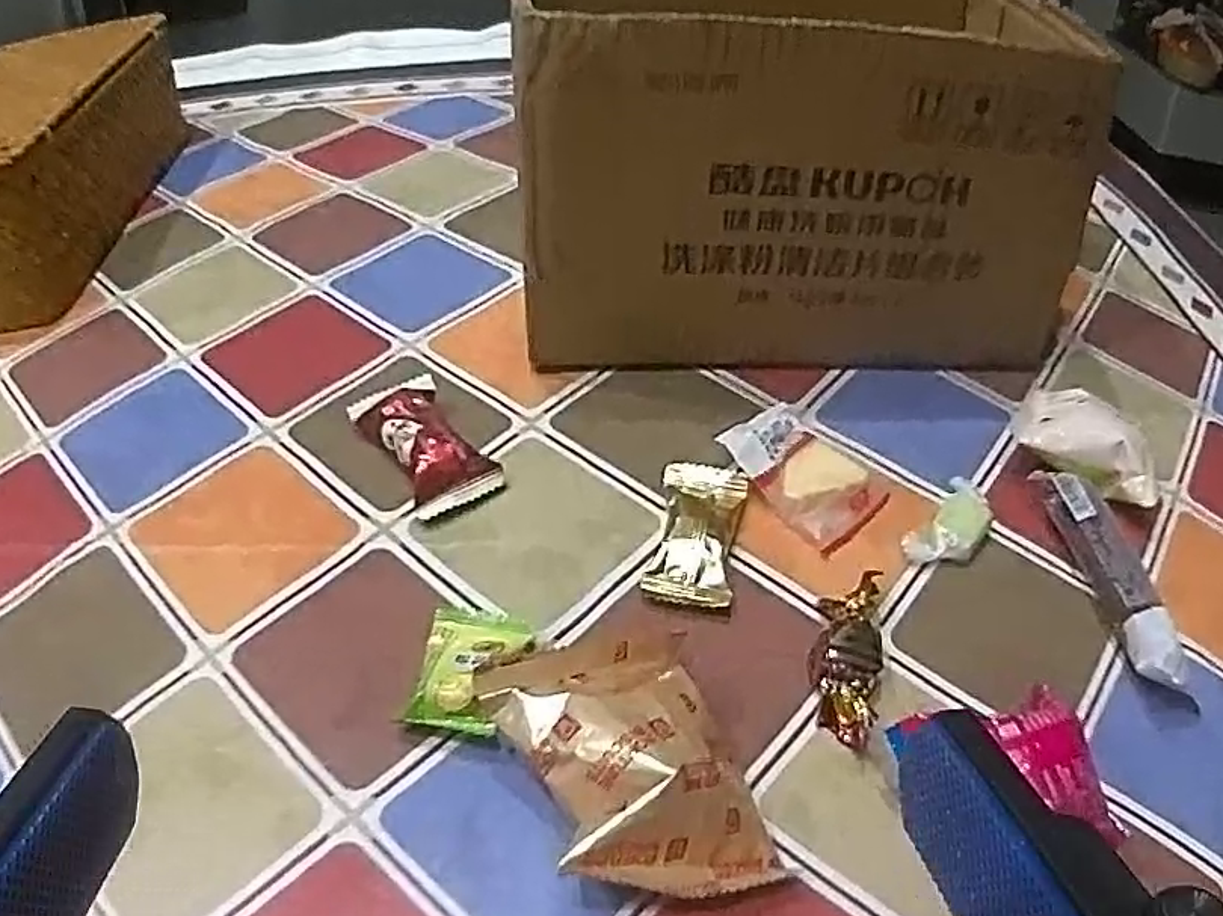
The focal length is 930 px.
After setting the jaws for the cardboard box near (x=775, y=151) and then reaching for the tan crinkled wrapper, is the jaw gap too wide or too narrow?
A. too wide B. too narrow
A
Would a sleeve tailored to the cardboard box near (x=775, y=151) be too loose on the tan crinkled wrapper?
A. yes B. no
A
